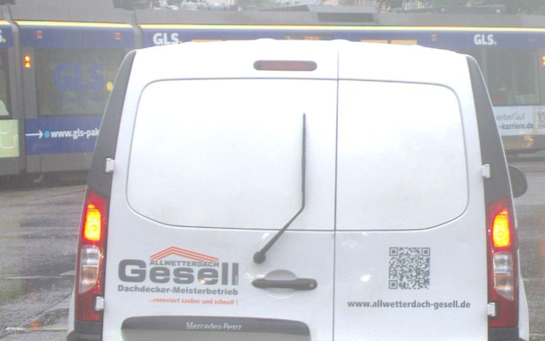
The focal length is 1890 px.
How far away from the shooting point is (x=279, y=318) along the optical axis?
22.5 feet

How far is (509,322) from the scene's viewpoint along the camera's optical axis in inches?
270

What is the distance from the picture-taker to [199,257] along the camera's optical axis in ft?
22.6

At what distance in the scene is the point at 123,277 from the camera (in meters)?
6.95

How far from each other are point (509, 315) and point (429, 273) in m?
0.33

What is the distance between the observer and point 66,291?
694 cm

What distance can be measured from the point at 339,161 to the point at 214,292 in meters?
0.66

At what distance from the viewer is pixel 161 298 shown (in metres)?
6.94

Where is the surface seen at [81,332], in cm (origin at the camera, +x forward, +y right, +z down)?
(701, -70, 59)

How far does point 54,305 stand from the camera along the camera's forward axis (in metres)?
6.95

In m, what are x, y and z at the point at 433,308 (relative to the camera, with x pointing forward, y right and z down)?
(6.85, 0.58, 0.50)

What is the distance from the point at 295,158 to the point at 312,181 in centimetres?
11

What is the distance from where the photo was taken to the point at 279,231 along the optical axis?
687 cm

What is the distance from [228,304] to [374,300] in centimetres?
53

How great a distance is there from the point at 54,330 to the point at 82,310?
17 cm

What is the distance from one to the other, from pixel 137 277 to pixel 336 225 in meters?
0.74

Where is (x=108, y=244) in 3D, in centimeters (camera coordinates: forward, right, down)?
(696, -60, 27)

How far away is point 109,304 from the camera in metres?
6.93
